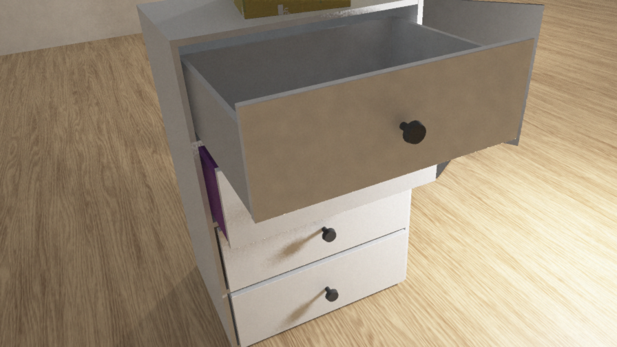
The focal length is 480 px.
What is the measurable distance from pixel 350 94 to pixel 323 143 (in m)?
0.060

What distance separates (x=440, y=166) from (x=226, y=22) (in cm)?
97.2

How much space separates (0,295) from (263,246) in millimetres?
722

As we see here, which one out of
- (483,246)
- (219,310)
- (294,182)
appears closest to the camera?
(294,182)

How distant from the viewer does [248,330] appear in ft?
3.057

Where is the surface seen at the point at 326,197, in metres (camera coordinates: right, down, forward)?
(0.020, 0.029, 0.558)

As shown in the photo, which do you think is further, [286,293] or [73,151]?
[73,151]

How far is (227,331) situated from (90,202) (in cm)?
74.3

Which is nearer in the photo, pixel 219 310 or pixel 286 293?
pixel 286 293

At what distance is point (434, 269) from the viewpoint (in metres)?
1.120

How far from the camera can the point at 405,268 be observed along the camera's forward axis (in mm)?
1080

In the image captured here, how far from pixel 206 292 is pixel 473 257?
635mm

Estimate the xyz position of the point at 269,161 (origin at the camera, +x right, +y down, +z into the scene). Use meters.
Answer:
(-0.041, -0.013, 0.501)

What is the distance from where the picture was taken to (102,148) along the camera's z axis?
176.8cm

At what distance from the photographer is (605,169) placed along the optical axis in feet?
4.742

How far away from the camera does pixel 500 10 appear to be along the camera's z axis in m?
1.200

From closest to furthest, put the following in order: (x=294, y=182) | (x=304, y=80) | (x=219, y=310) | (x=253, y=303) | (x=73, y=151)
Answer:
1. (x=294, y=182)
2. (x=304, y=80)
3. (x=253, y=303)
4. (x=219, y=310)
5. (x=73, y=151)

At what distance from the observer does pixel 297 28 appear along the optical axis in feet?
3.348

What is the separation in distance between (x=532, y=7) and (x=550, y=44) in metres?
1.560

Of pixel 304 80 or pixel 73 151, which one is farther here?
pixel 73 151

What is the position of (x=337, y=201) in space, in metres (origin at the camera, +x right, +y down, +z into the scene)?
(0.048, 0.046, 0.783)

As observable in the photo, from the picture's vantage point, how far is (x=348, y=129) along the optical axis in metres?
0.528

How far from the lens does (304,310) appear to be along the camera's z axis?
97.6 cm
